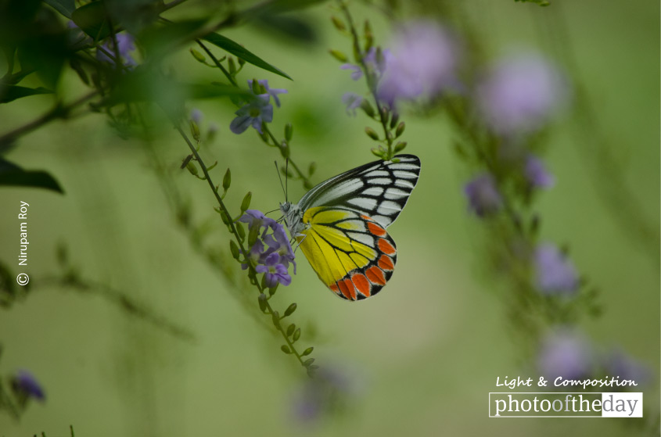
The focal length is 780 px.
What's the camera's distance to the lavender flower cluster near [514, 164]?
From the viewpoint of this photo, the lavender flower cluster near [514, 164] is 263 mm away.
